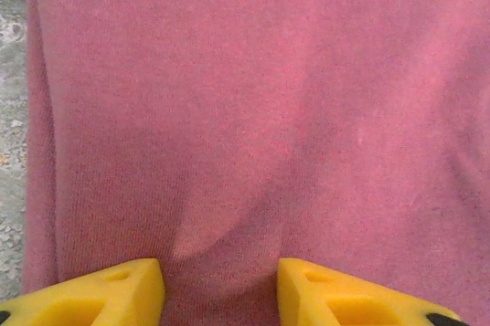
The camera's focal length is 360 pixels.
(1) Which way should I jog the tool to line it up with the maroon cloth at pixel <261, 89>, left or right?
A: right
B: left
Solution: A
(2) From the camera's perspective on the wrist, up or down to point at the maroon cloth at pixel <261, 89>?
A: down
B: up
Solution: B
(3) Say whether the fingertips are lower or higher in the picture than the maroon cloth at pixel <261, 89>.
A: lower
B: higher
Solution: A
